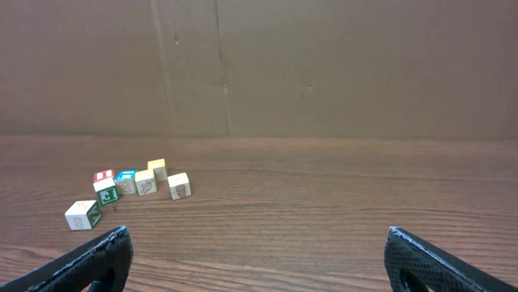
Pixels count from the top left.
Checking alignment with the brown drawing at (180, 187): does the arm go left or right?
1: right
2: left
2
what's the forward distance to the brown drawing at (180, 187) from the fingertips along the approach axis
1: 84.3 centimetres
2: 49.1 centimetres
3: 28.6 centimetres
3
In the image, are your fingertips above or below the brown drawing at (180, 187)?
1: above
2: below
2
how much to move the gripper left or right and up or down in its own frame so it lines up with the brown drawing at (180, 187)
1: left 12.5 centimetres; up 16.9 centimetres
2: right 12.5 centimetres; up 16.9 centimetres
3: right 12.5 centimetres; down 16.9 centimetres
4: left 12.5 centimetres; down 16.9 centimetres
4
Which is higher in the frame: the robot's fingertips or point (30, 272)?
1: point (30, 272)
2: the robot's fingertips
2
